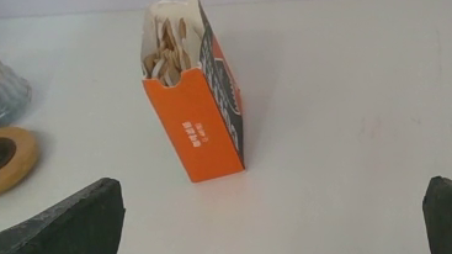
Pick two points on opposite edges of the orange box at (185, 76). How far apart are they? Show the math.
Real size ≈ 18.2 cm
Edge pixels: (153, 4), (229, 172)
Size in the image = √((229 − 153)² + (172 − 4)²) = 184 px
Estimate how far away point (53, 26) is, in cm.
80.5
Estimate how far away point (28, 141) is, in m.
0.57
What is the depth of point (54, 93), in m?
0.67
